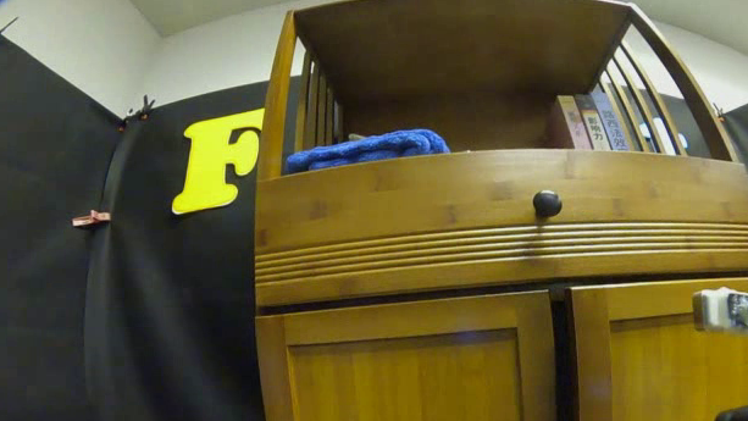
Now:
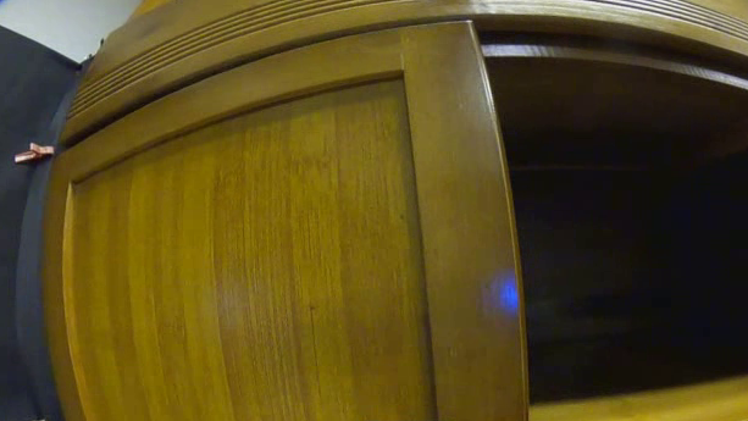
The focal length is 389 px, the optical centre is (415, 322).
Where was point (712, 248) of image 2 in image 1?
hidden
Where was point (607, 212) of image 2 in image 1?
hidden
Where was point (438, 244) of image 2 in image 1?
[530, 413]
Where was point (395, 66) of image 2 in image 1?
[513, 324]
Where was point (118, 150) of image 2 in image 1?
[336, 338]
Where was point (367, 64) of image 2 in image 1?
[500, 319]
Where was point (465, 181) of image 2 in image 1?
[543, 385]
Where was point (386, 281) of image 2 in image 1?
out of view
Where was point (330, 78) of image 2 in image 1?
[481, 325]
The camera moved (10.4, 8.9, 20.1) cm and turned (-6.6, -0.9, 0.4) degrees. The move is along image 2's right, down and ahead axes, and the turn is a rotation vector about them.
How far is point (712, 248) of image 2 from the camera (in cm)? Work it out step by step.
Same point in image 1: hidden, so can't triangulate
Depth by eye ≈ 35.1 cm
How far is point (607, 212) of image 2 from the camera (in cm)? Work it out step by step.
Same point in image 1: hidden, so can't triangulate
Depth by eye ≈ 45.5 cm
